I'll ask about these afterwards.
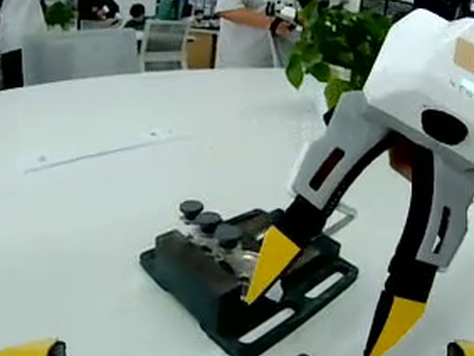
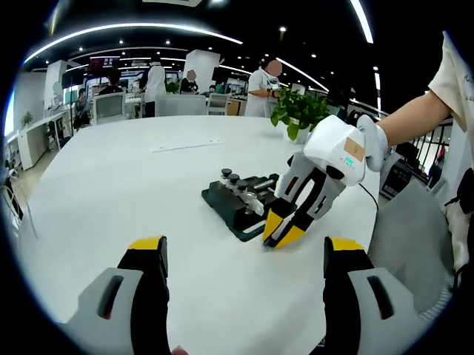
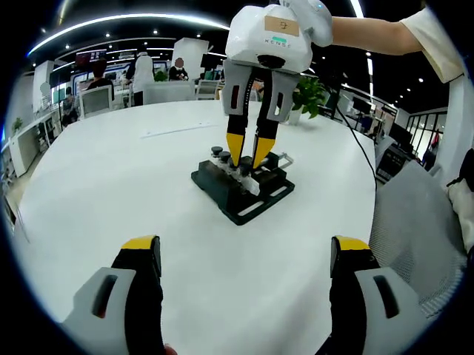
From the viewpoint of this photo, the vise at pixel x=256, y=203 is 24.0 cm away.
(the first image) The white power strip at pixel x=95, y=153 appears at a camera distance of 50.0 cm.
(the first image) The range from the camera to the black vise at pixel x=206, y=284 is 22.4 cm.
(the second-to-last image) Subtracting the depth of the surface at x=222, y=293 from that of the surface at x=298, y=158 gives 5.0 cm.
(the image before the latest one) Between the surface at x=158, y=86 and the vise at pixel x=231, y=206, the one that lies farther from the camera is the surface at x=158, y=86.
